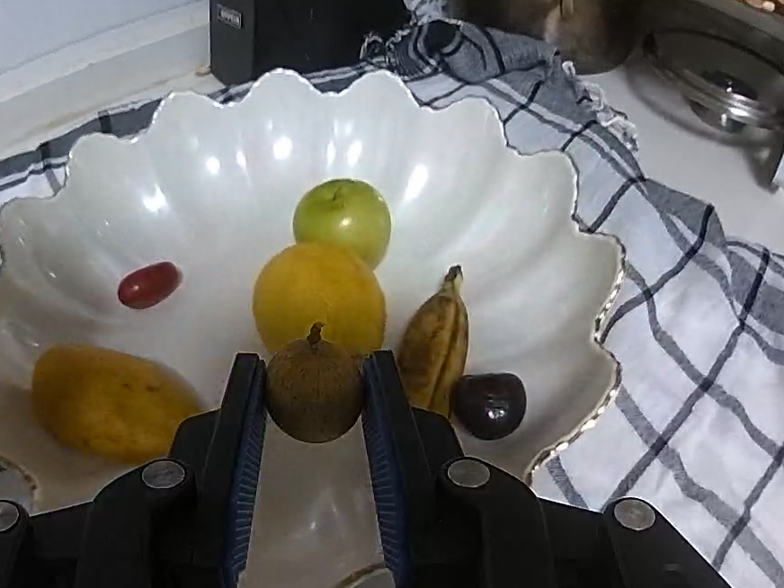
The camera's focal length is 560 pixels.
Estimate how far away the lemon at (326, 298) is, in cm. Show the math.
Real span: about 5.5 cm
Endpoints: (253, 297), (384, 299)
Span in the image = sqrt((384 - 253)^2 + (299 - 297)^2) = 131 px
Depth = focal length * real span / span in the image = 560 * 5.5 / 131 = 23.5 cm
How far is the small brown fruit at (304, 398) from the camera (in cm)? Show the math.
Real span: about 2.2 cm
Endpoints: (277, 425), (350, 355)
Span in the image = sqrt((350 - 277)^2 + (425 - 355)^2) = 101 px
Depth = focal length * real span / span in the image = 560 * 2.2 / 101 = 12.2 cm
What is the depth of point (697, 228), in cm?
27.4
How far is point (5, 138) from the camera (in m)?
0.434
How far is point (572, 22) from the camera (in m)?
0.411
